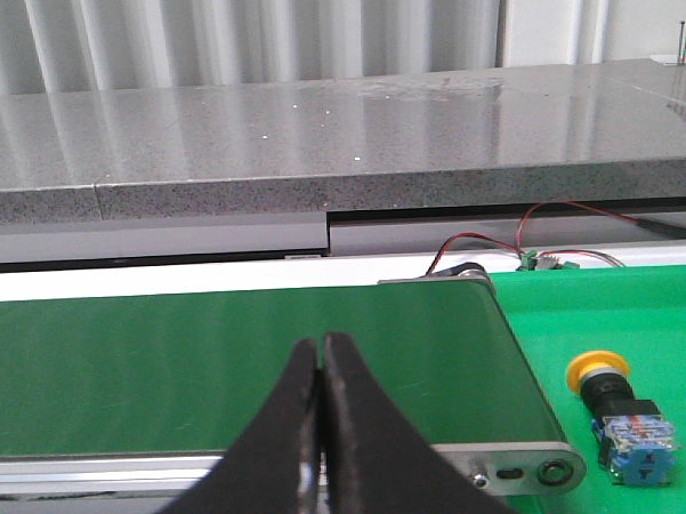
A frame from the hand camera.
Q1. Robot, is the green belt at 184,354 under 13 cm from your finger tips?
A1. nope

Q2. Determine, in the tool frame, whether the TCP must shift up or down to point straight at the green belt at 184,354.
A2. You'd move down.

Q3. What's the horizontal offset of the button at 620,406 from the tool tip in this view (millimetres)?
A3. About 170 mm right, I think.

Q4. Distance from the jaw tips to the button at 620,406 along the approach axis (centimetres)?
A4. 17.2 cm from the fingertips.

